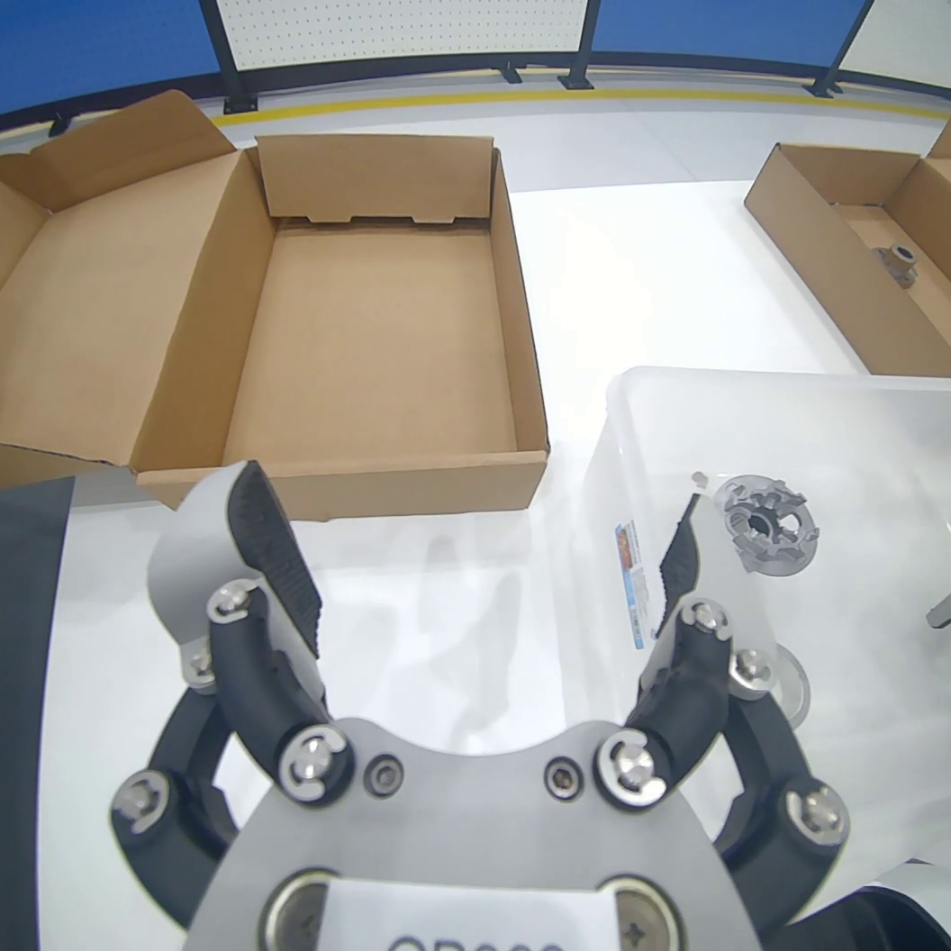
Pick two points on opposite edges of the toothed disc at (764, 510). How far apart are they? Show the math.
True size ≈ 5.7 cm
Edges: (749, 475), (791, 575)
Size in pixels = sqrt((791 - 749)^2 + (575 - 475)^2) = 108 px
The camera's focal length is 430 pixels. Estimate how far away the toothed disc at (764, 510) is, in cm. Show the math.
Distance = focal length * true size / size in pixels = 430 * 5.7 / 108 = 22.7 cm
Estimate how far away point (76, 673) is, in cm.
24.0
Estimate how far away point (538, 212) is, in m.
0.429
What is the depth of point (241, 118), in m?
1.397
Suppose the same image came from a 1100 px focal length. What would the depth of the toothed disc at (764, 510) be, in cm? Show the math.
Distance = focal length * true size / size in pixels = 1100 * 5.7 / 108 = 58.1 cm
